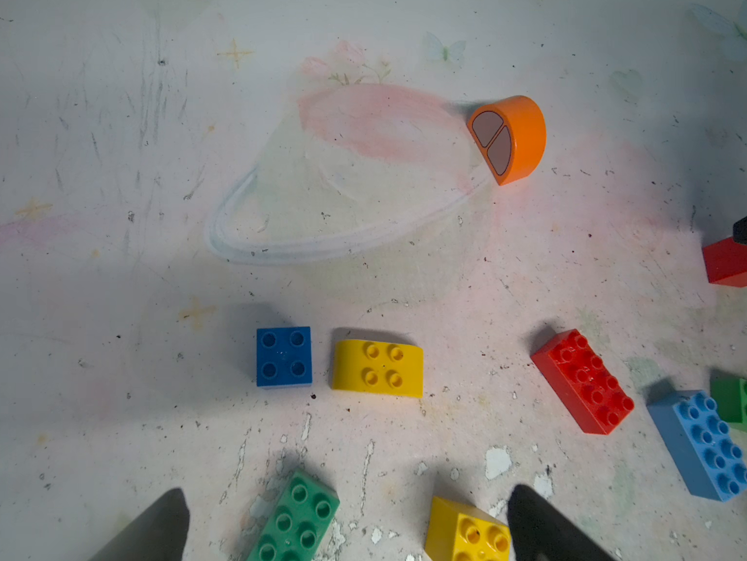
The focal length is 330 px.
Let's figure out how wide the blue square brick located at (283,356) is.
0.031 m
